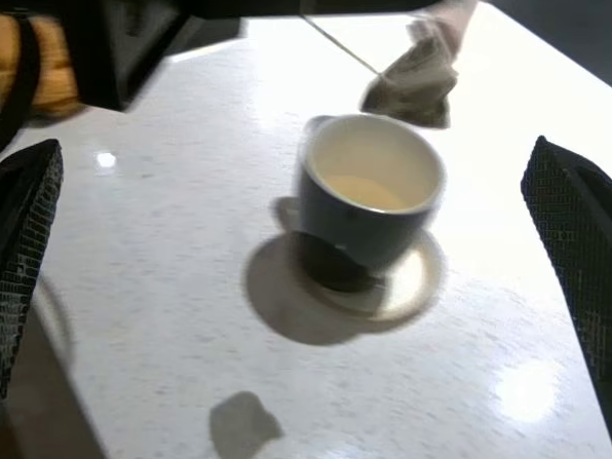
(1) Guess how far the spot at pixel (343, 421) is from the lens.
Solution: 40.5 cm
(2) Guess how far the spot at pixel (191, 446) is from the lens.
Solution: 38.0 cm
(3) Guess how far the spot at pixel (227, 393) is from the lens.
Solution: 40.5 cm
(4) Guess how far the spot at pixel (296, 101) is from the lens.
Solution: 61.1 cm
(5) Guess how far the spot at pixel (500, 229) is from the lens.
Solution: 53.0 cm
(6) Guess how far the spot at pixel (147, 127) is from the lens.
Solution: 55.0 cm
